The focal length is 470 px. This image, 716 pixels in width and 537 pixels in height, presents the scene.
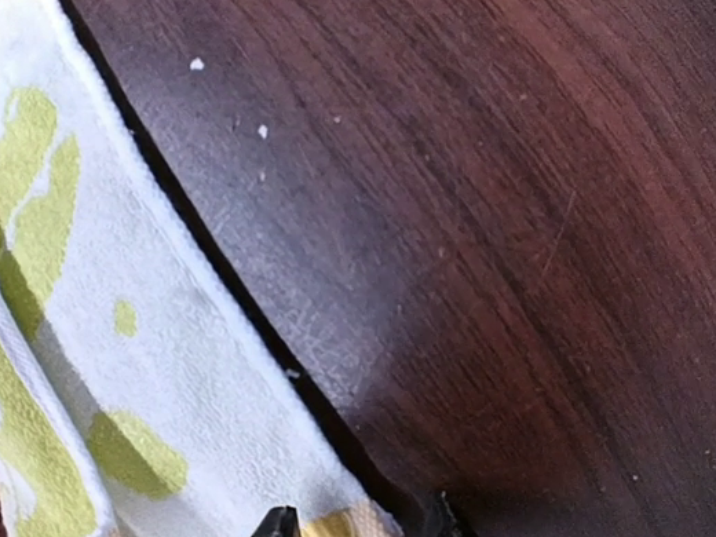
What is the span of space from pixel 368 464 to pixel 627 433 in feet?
0.176

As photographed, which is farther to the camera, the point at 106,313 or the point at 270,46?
the point at 106,313

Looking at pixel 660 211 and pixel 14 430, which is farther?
pixel 14 430

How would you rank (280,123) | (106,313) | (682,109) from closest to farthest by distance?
(682,109) < (280,123) < (106,313)

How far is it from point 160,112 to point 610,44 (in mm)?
88

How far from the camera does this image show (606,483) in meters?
0.079

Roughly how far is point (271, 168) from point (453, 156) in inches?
1.32

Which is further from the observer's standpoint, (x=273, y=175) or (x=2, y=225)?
(x=2, y=225)

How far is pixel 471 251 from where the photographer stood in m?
0.078

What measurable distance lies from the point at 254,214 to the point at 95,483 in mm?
83

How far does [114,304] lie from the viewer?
0.103 meters

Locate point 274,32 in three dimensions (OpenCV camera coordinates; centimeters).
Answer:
(-1.6, -4.5, 8.0)

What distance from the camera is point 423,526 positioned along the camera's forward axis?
0.093 meters

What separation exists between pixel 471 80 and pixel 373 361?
5.4cm

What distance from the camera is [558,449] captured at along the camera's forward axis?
0.081 meters

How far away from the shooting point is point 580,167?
0.071 m

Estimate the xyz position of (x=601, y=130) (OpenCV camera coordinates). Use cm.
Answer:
(4.0, -2.3, 6.8)

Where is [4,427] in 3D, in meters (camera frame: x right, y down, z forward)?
(-0.102, 0.045, 0.102)

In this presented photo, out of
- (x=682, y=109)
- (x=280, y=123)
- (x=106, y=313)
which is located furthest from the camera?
(x=106, y=313)

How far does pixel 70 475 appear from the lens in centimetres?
10.1

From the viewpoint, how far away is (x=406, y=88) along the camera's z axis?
0.076 m

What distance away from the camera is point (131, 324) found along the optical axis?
0.103 m
